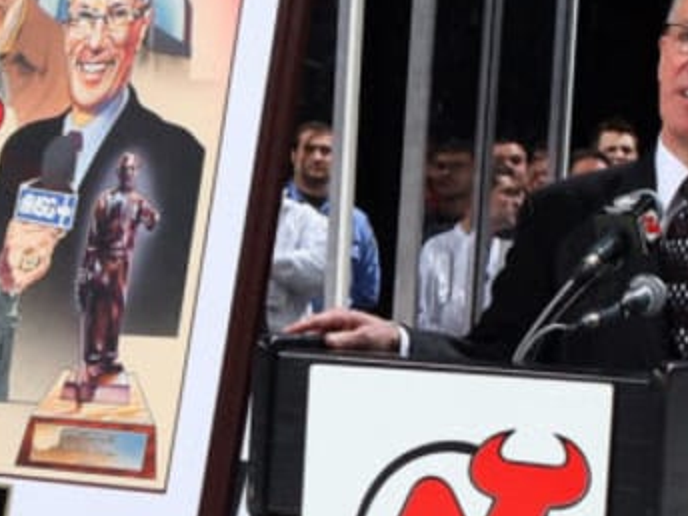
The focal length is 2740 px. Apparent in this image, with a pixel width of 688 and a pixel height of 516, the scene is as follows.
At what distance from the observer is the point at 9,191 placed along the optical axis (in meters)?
3.40

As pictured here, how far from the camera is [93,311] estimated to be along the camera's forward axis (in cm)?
333

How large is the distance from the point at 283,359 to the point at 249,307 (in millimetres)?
625

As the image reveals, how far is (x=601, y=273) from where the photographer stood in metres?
2.51

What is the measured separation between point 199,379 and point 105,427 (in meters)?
0.15

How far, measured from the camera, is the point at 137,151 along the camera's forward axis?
3.34 metres

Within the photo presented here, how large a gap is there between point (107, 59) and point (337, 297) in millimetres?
2375

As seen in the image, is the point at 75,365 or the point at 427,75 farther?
the point at 427,75

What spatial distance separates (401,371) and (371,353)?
18cm

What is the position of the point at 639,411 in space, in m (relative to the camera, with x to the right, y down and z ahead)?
(0.25, 0.13, 2.39)

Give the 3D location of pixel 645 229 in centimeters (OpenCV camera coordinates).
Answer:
(30, -3, 279)

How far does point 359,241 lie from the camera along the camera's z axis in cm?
591

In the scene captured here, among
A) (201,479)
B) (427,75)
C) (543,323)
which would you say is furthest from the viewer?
(427,75)

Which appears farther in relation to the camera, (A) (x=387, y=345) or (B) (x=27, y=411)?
(B) (x=27, y=411)

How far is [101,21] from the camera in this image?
3360 mm

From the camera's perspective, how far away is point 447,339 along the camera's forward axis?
2972 millimetres

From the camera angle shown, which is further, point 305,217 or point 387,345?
point 305,217

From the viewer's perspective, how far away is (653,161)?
116 inches

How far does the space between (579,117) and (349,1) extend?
8.89 metres

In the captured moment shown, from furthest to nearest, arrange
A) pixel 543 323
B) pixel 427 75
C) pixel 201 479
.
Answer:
pixel 427 75
pixel 201 479
pixel 543 323

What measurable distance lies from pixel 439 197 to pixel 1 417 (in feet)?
8.82

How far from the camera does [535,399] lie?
2420mm

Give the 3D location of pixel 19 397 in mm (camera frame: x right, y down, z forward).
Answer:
(-400, 171, 3361)
